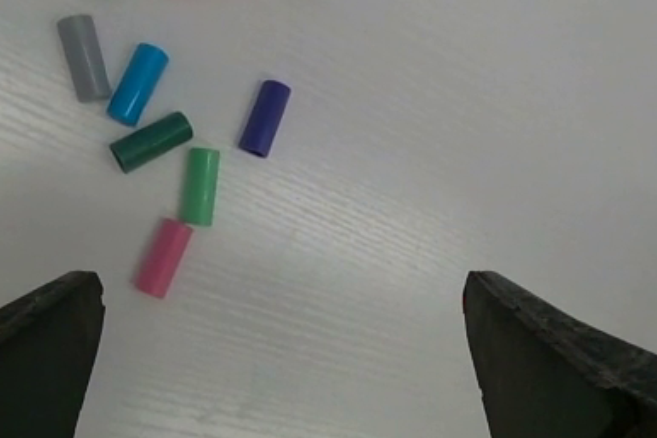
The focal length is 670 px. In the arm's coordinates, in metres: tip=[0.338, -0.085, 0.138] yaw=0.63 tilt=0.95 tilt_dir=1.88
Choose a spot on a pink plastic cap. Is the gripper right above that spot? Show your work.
Pink plastic cap: pixel (169, 247)
Where the gripper would land: (170, 251)
Gap right in the picture ≈ 0.000 m
Gap up in the picture ≈ 0.001 m
Picture right, in the arm's axes = (cos(yaw), sin(yaw)) = (cos(0.63), sin(0.63)) = (0.808, 0.589)
Picture up, in the arm's axes = (-sin(yaw), cos(yaw)) = (-0.589, 0.808)
Move = gap right × picture right + gap up × picture up = 0.000 × (0.808, 0.589) + 0.001 × (-0.589, 0.808) = (-0.001, 0.001) m
Target = tip + move = (0.338, -0.085) + (-0.001, 0.001) = (0.337, -0.084) m
Length of the move = √((-0.001)² + 0.001²) = 0.001 m
Lined up (within 0.02 m)? 0.001 < 0.02, so yes
